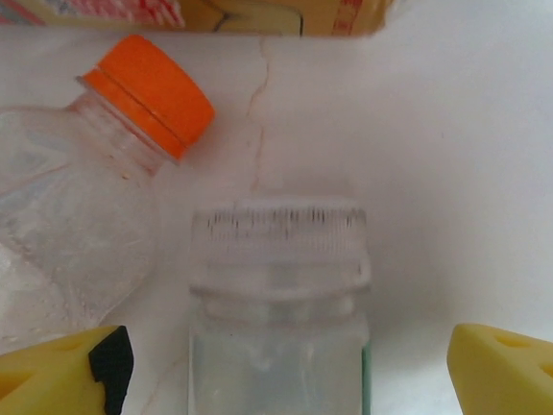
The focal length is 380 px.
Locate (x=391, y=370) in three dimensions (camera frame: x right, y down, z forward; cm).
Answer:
(3.4, 4.9, 11.2)

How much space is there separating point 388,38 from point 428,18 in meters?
0.01

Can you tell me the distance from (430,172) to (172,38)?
0.09 metres

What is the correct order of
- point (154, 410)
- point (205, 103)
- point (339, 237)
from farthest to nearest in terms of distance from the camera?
point (154, 410) > point (205, 103) > point (339, 237)

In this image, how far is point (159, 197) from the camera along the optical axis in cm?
11.7

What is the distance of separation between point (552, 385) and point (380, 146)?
0.234 feet

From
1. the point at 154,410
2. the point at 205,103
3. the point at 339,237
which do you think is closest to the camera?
the point at 339,237

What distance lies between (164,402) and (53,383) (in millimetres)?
60

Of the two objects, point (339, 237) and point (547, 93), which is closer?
point (339, 237)

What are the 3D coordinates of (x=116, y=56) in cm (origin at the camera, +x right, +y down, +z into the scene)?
(-3.8, -3.6, 9.0)

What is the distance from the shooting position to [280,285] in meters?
0.07

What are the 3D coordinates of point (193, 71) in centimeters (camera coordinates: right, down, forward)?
(-2.6, -4.2, 11.6)

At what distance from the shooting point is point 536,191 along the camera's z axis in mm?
109

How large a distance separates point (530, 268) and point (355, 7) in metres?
0.09

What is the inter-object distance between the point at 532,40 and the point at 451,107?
0.03m

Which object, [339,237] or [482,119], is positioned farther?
[482,119]

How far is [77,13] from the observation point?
0.10 meters

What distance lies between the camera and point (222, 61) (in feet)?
0.38

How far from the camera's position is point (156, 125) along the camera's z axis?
0.09m

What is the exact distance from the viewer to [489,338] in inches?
3.13

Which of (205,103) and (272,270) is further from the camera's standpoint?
(205,103)

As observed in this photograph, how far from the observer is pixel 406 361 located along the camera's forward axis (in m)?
0.11

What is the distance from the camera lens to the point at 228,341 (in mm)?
75
